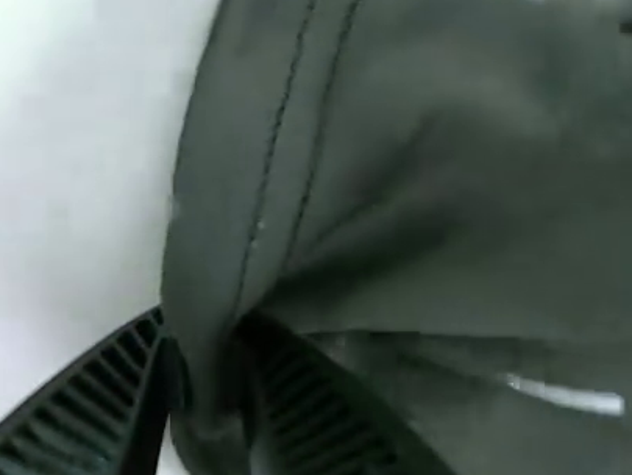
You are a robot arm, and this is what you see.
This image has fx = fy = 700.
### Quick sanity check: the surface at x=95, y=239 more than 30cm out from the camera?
No.

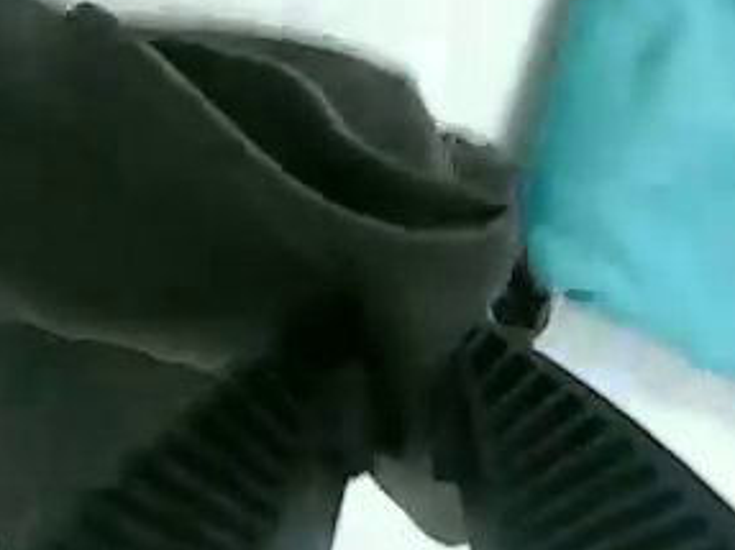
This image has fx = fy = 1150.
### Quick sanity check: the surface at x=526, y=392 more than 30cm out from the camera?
No.

